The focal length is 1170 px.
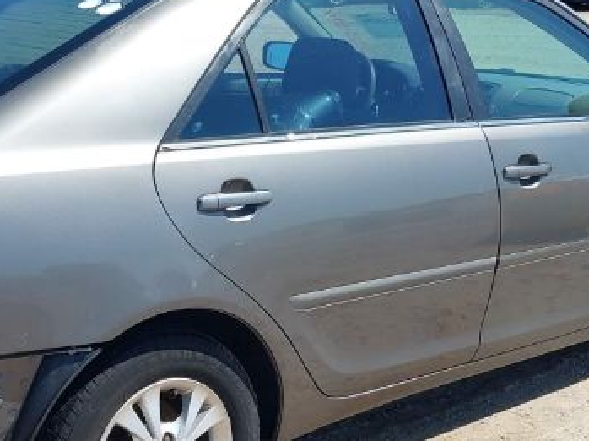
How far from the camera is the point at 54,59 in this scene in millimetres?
2994

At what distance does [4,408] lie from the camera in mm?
2713

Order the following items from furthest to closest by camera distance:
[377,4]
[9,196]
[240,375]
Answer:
[377,4] → [240,375] → [9,196]

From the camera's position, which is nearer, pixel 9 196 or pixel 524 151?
pixel 9 196

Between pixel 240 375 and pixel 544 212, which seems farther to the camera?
pixel 544 212

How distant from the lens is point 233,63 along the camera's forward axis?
3.27 m

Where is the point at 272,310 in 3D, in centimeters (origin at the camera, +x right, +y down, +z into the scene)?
(-6, 24, 320)

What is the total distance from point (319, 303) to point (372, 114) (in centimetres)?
65

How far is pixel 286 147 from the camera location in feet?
10.7

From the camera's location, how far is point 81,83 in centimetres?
293

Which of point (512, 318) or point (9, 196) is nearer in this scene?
point (9, 196)

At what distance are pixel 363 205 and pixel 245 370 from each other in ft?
1.91

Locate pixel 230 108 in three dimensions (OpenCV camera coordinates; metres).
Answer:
(-0.18, -0.30, 3.19)

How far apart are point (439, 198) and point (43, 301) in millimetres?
1397

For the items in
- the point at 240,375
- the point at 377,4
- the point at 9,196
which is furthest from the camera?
the point at 377,4

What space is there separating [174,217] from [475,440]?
176 centimetres

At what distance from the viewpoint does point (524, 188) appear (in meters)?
3.91

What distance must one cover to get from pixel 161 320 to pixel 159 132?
483 mm

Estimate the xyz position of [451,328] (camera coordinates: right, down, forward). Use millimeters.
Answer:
(498, 346, 3802)

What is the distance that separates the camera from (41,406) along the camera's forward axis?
2757 millimetres

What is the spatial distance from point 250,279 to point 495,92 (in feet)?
4.39

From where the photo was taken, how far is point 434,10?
3.89 meters

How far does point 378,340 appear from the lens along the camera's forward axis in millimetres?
3572
